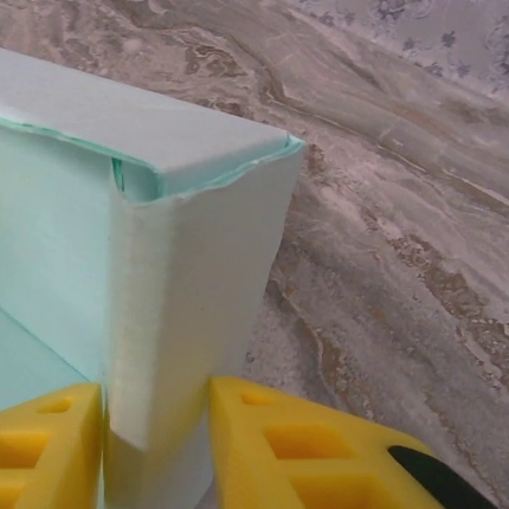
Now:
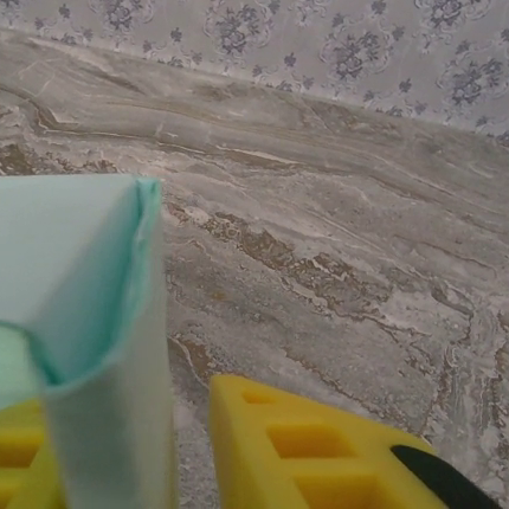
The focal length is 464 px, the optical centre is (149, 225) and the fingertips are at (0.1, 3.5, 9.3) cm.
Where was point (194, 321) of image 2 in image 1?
[341, 324]
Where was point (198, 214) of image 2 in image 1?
[390, 229]
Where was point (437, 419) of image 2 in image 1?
out of view
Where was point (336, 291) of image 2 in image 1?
out of view
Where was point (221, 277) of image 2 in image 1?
[388, 297]
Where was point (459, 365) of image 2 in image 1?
out of view
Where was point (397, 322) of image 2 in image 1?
out of view
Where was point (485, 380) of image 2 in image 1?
out of view
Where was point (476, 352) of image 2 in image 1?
out of view
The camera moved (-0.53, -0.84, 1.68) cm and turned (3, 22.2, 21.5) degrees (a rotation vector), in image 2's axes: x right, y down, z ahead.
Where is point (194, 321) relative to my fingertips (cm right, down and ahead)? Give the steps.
Match in image 1: (341, 324)
Lens distortion: small
Corrected for the turn = (341, 324) rotated by (-3, -22.2, -21.5) degrees = (181, 300)
Disparity in y = 300 - 321 = -21 px
Pixels from centre = 300 - 225 = 75 px
Depth = (focal length * move down - pixels from centre * move ahead) / disparity = (464 * (-0.84) - 75 * 1.68) / (-21) = (-389.76 - 126) / (-21) = -515.76 / (-21) = 24.6 cm
Right of the camera = (x - centre x) * depth / focal length = (194 - 149) * 24.6 / 464 = 2.4 cm
Down from the camera = (y - centre y) * depth / focal length = (321 - 225) * 24.6 / 464 = 5.1 cm
From the fingertips = (right, down, depth) - fingertips = (2.4, 5.1, 24.6) - (0.1, 3.5, 9.3) = (2.3, 1.6, 15.3) cm
Between the fingers? no
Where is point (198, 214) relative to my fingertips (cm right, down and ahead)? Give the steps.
Match in image 1: (390, 229)
Lens distortion: small, but the shift is too small to rely on once the turn is undone
Depth ≈ 30.9 cm
Right of the camera = (x - centre x) * depth / focal length = (198 - 149) * 30.9 / 464 = 3.3 cm
Down from the camera = (y - centre y) * depth / focal length = (214 - 225) * 30.9 / 464 = -0.7 cm
From the fingertips = (right, down, depth) - fingertips = (3.3, -0.7, 30.9) - (0.1, 3.5, 9.3) = (3.2, -4.2, 21.6) cm
Between the fingers? no
